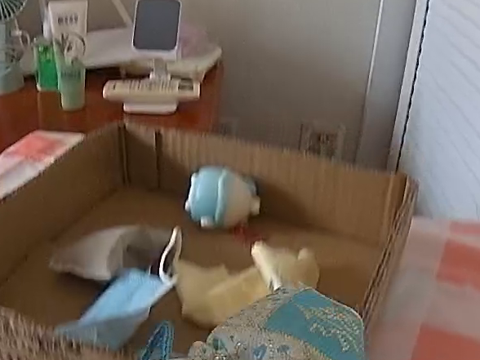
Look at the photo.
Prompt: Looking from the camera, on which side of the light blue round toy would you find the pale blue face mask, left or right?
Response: left

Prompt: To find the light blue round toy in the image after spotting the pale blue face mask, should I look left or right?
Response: right

